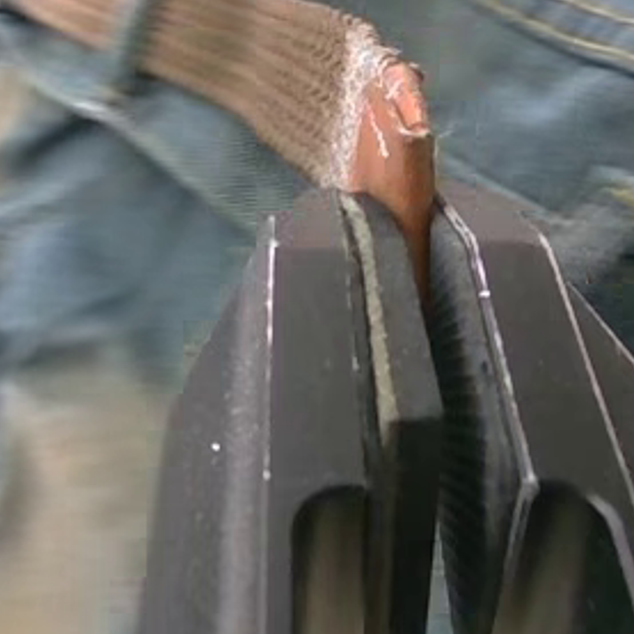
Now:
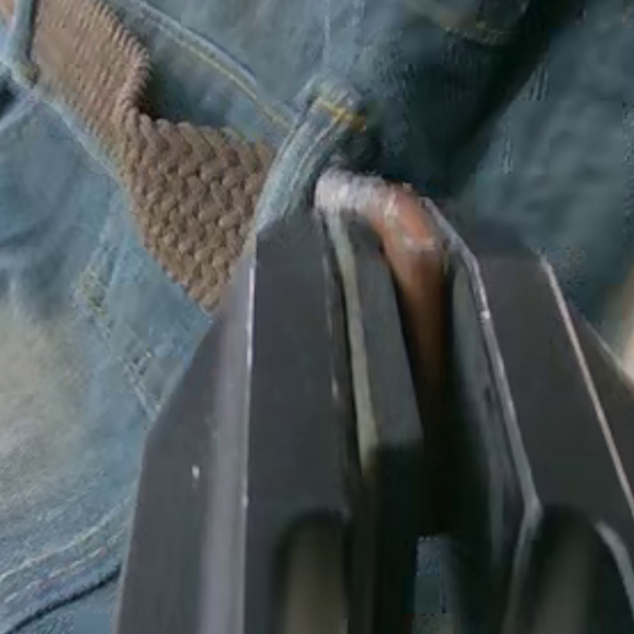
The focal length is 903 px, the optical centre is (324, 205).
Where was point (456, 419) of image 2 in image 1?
on the gripper
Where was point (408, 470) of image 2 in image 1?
on the gripper
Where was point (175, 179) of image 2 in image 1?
hidden
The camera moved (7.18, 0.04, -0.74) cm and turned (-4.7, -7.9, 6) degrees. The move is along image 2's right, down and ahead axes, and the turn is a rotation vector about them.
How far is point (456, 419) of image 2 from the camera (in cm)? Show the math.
Match in image 1: it moves with the camera, so can't triangulate
Depth ≈ 6.9 cm
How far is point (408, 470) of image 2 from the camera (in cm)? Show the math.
Match in image 1: it moves with the camera, so can't triangulate
Depth ≈ 6.3 cm
